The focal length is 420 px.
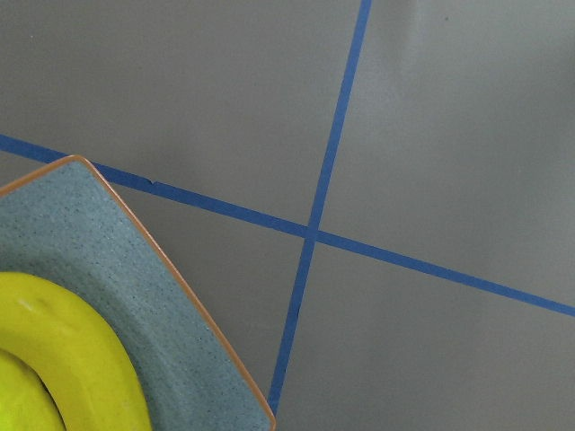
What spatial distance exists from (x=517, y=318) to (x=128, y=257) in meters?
0.391

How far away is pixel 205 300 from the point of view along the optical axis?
0.316 m

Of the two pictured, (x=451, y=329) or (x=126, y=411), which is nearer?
(x=126, y=411)

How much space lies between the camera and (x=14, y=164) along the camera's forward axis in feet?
0.904

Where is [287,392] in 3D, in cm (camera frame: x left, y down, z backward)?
(0.0, 14.2, -33.7)

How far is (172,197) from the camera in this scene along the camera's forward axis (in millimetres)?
311

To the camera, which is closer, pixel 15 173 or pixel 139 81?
pixel 15 173

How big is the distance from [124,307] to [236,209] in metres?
0.113

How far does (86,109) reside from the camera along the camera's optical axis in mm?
292

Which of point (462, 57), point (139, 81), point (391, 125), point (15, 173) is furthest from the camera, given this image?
point (462, 57)

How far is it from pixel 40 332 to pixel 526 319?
44.2 cm

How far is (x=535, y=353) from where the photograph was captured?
44.1 centimetres

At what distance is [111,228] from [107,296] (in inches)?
1.66

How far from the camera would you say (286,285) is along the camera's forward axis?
1.118 feet

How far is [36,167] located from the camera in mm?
280

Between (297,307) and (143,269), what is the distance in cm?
13.9

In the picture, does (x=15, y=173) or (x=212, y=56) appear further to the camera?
(x=212, y=56)

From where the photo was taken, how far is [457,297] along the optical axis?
0.405 metres

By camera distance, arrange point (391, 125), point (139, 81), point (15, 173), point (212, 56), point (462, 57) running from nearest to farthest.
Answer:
point (15, 173) < point (139, 81) < point (212, 56) < point (391, 125) < point (462, 57)

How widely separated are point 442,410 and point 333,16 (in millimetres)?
376

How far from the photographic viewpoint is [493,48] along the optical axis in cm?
43.7

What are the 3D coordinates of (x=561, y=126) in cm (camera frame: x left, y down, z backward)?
(-31.1, -10.3, -47.1)

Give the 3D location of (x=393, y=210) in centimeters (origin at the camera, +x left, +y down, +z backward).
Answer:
(-9.7, -0.6, -38.2)
